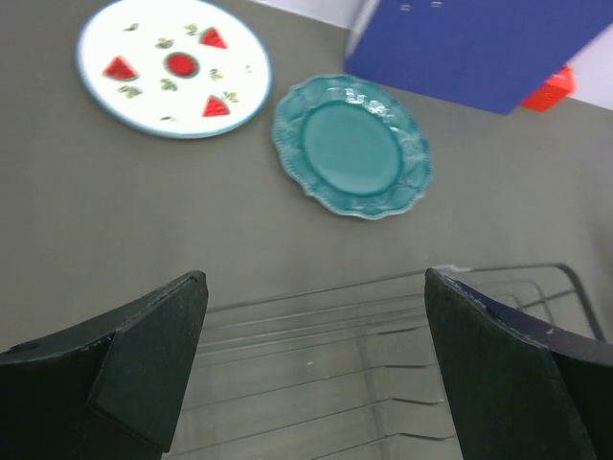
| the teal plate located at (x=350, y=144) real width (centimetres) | 20.2 |
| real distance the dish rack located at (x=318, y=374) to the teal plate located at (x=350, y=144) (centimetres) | 27.2 |
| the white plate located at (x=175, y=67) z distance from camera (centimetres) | 43.3 |
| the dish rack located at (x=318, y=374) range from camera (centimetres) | 36.1 |
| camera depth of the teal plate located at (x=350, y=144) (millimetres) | 468 |
